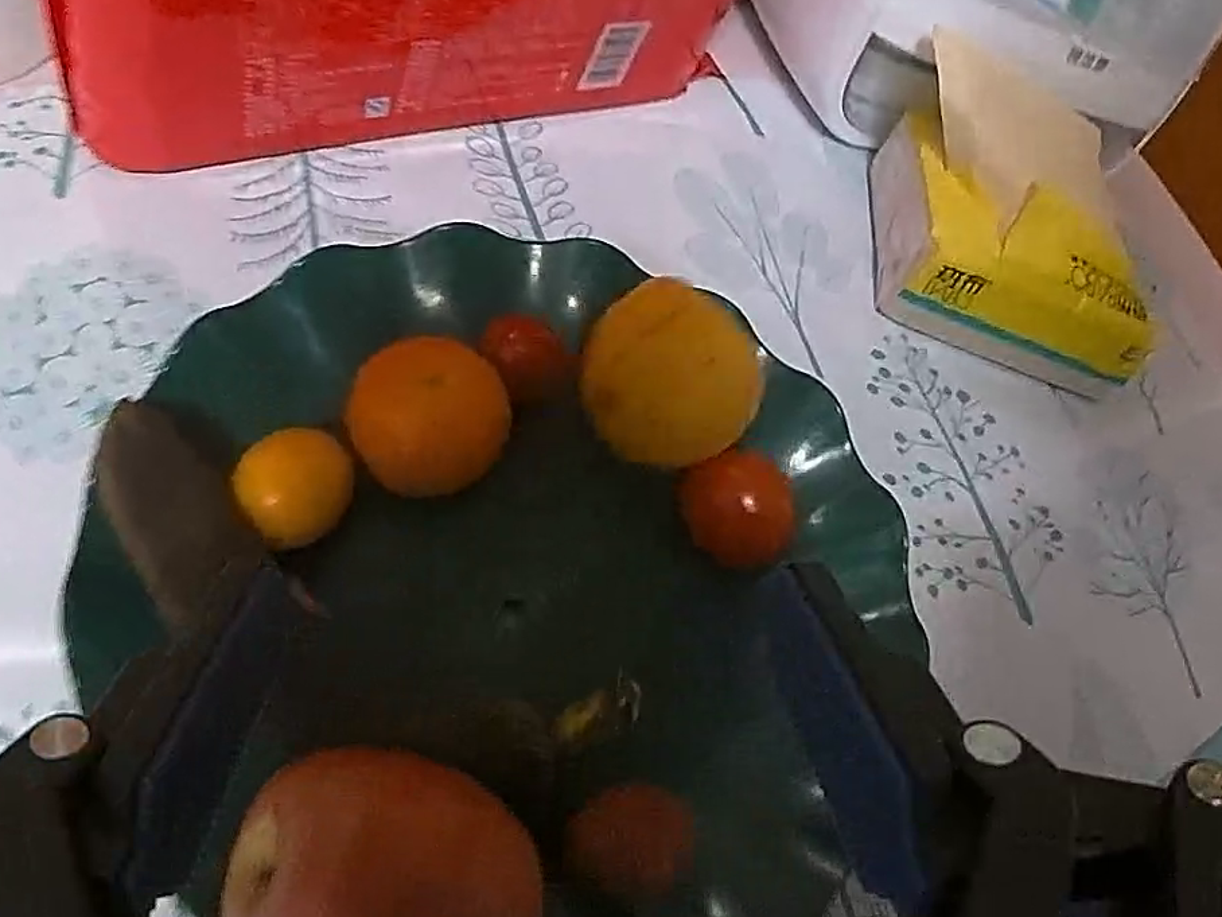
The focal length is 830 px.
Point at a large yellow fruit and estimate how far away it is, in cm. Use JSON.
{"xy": [666, 364], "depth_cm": 22.4}
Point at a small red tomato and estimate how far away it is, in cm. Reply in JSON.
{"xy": [734, 497], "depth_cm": 23.3}
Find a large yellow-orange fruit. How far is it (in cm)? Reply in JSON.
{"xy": [382, 893], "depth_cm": 12.3}
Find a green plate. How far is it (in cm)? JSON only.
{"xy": [524, 594], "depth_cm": 23.0}
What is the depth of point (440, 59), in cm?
29.4
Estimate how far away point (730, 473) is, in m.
0.235
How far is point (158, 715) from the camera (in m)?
0.078
